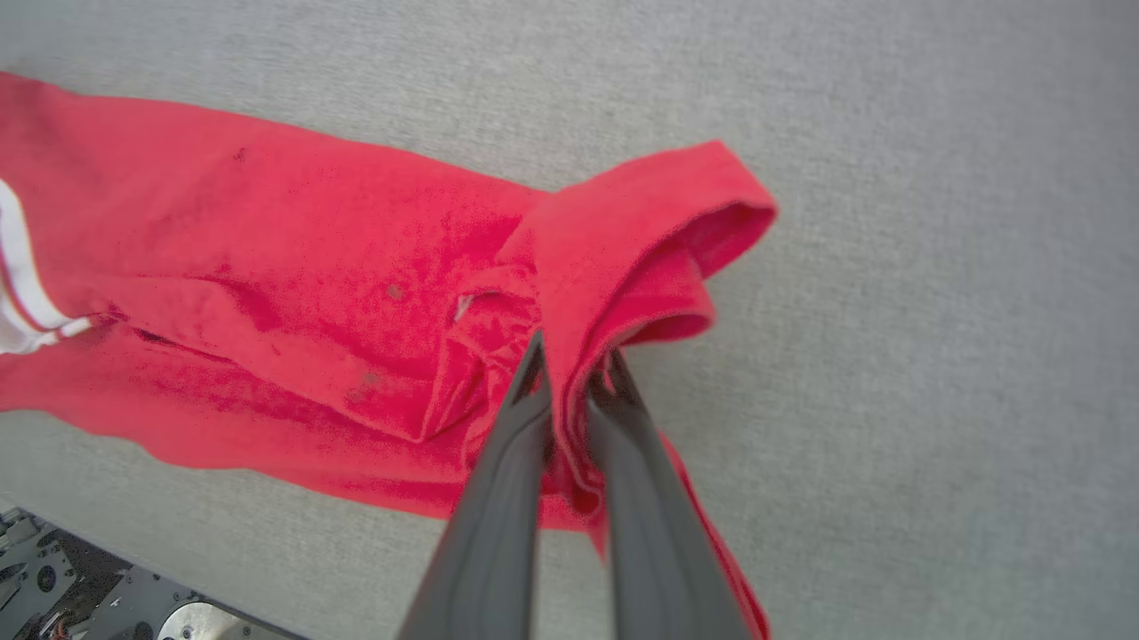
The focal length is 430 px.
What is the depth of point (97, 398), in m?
0.177
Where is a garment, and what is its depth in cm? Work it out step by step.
Pixel: (282, 292)
Opposite edges: (353, 498), (387, 148)
Size in pixels = √((387 - 353)² + (498 - 148)²) = 352 px
Real size ≈ 13.8 cm
Distance from the camera = focal length · real size / size in pixels = 430 · 13.8 / 352 = 16.9 cm
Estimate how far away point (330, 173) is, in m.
0.172
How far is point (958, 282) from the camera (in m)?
0.151
